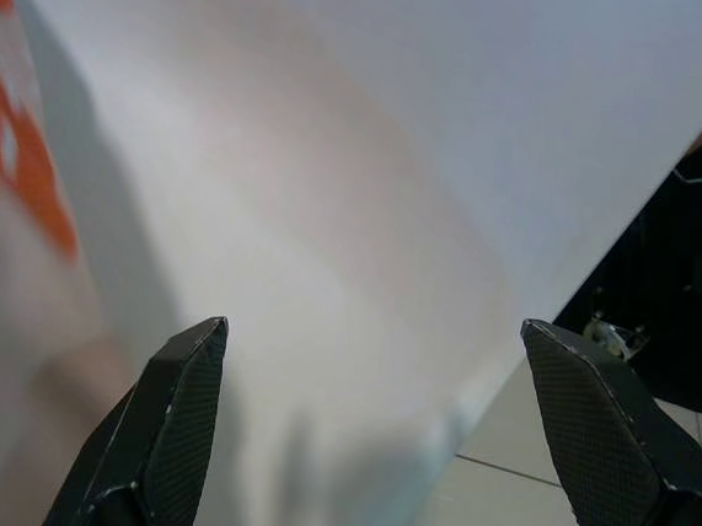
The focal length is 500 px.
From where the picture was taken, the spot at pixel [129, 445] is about 6.9 cm away.
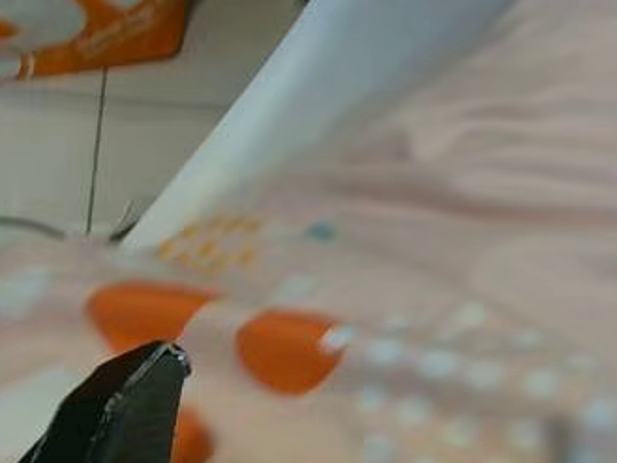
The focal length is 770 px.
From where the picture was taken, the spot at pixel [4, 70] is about 92.9 cm away.
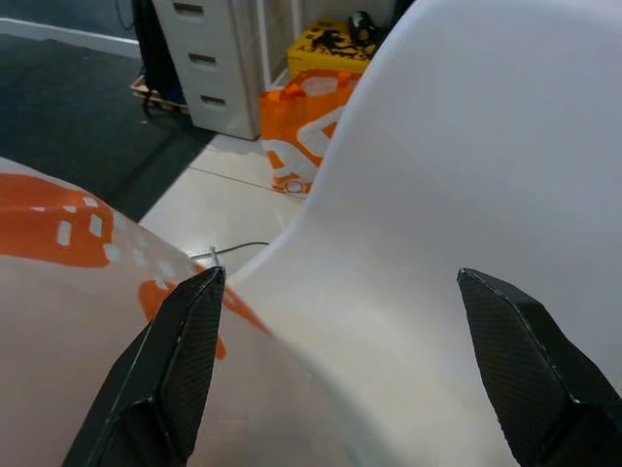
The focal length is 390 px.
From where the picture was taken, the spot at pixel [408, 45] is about 35.1 cm away.
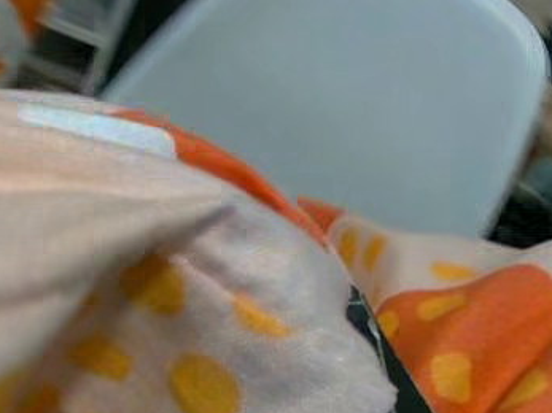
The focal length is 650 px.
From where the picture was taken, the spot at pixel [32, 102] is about 7.4 cm away.
